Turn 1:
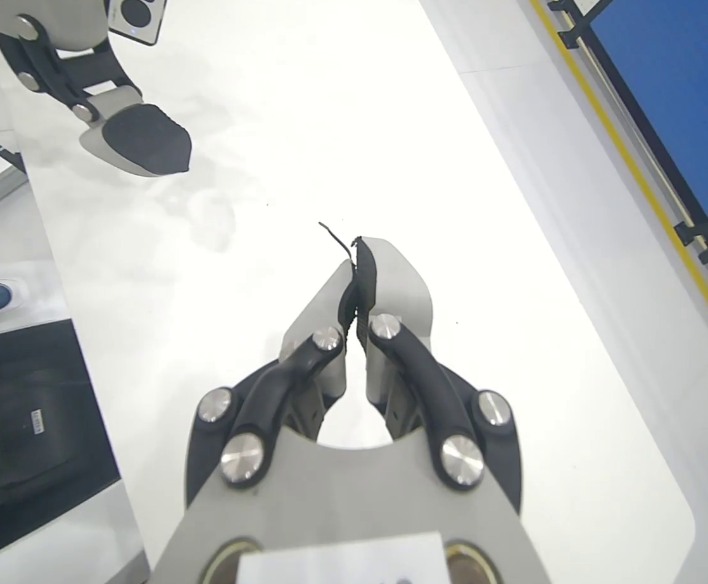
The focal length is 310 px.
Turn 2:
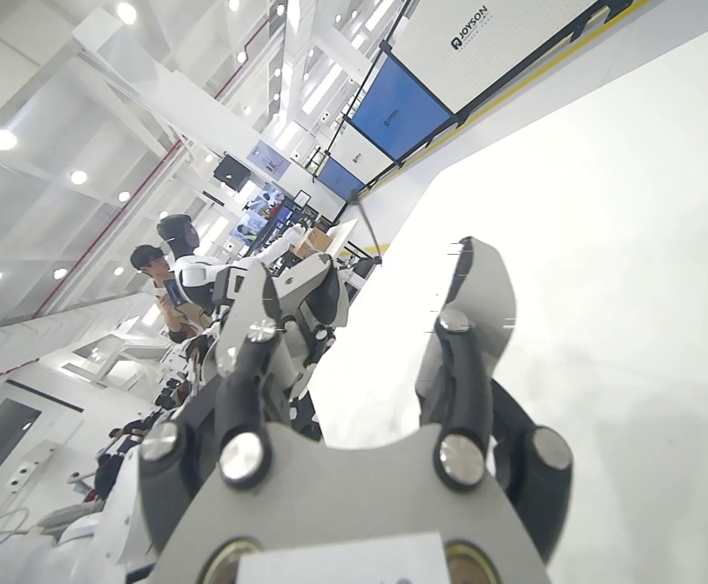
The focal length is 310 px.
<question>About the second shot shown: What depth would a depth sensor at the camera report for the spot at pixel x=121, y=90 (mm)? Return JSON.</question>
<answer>{"estimate_mm": 3333}</answer>
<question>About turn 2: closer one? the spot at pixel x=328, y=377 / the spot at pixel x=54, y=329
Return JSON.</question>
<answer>{"estimate": "spot at pixel x=328, y=377"}</answer>
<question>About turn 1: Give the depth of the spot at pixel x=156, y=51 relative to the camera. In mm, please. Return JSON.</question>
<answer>{"estimate_mm": 307}</answer>
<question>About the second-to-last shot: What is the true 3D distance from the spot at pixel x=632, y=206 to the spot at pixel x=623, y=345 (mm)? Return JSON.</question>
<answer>{"estimate_mm": 796}</answer>
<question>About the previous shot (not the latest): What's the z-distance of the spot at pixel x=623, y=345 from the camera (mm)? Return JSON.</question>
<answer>{"estimate_mm": 1327}</answer>
